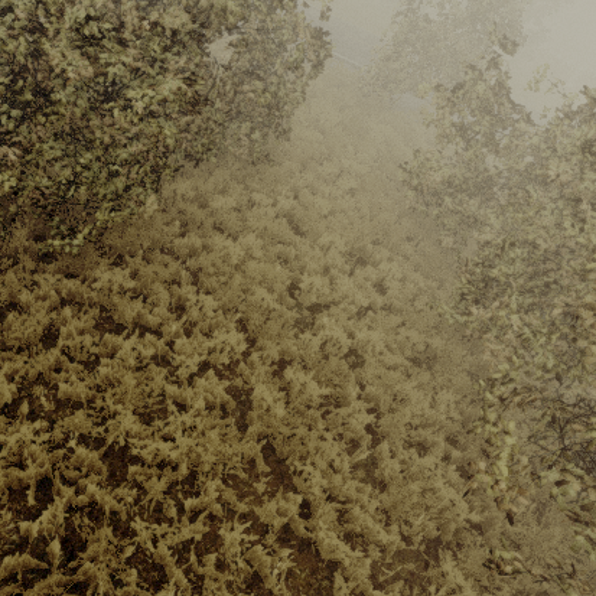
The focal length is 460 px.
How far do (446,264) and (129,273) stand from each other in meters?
6.44

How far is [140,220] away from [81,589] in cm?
534

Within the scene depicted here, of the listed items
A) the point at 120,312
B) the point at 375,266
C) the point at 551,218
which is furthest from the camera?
the point at 375,266

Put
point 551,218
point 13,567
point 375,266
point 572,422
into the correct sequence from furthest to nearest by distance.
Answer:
point 375,266, point 551,218, point 572,422, point 13,567

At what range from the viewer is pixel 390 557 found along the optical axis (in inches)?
232

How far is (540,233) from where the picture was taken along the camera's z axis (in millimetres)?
6909

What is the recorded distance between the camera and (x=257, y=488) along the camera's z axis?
5.81m

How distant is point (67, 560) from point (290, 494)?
8.02 feet

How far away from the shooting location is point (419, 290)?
981 centimetres

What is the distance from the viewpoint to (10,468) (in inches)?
181

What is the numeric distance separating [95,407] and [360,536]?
3608 millimetres

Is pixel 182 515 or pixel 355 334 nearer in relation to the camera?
pixel 182 515

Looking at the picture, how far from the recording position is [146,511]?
4.94 meters

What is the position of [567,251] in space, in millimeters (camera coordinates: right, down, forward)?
(4089, -738, 7282)

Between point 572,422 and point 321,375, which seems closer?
point 572,422

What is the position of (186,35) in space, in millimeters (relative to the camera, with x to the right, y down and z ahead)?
(-1308, -3087, 5120)

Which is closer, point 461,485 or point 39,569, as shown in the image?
point 39,569

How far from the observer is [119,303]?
6.36 meters

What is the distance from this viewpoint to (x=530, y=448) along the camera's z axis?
7376mm

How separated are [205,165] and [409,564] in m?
7.97

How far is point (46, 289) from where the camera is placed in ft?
20.4

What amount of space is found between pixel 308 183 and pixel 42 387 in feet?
24.9
